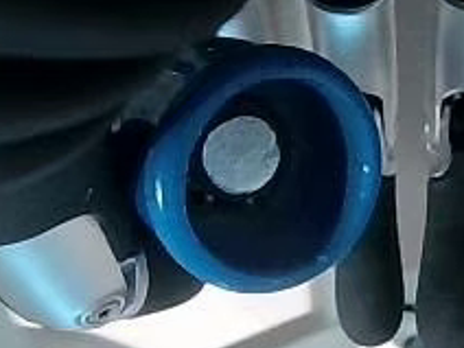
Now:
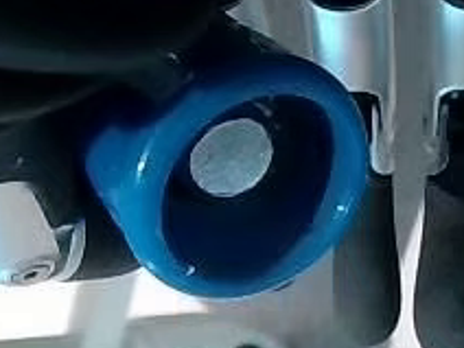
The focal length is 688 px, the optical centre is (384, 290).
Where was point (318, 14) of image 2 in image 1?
on the gripper
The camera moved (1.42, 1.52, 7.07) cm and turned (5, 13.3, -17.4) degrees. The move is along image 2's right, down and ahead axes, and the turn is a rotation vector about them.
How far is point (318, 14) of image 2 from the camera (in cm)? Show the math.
Match in image 1: it moves with the camera, so can't triangulate
Depth by eye: about 12.4 cm
